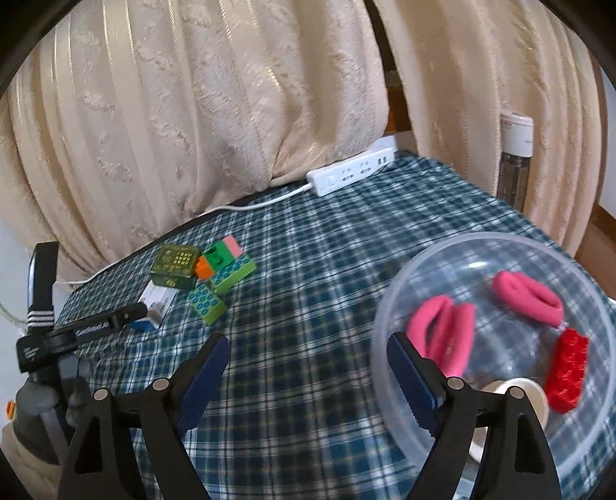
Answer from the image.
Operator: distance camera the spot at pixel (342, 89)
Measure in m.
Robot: around 0.289 metres
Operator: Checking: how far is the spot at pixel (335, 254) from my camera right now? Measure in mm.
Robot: around 278 millimetres
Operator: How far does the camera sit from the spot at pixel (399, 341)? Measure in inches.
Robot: around 3.8 inches
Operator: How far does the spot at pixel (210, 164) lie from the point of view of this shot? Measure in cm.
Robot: around 39.8 centimetres
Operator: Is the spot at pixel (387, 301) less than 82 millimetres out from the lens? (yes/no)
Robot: no
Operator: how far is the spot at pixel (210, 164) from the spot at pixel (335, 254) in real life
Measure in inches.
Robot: around 12.4 inches
